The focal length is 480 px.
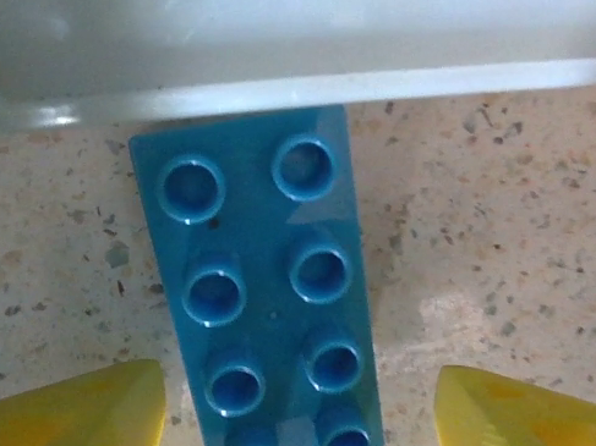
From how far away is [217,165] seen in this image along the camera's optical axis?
0.213 feet

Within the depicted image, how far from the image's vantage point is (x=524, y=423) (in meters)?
0.068

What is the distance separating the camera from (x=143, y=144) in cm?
6.5

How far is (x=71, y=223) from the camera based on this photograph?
8.6cm

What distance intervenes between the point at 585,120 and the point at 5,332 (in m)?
0.122

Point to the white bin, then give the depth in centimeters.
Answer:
(268,20), 8.2 centimeters

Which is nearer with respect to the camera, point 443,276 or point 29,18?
point 29,18

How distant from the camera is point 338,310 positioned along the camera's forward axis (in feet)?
0.250

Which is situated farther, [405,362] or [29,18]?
[405,362]

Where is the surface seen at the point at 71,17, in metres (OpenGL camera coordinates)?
(-0.037, 0.034, -0.077)

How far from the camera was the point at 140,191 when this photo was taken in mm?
67

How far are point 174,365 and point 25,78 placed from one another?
60 millimetres

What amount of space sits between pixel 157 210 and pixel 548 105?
0.258ft

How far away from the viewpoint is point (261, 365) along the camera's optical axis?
0.247ft

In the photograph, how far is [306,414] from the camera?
80 mm

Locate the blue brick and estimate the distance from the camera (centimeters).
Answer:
(268, 313), 7.4 centimeters

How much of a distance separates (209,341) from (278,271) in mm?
15

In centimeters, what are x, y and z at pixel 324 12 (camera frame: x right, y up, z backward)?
(0.5, 3.7, -8.3)
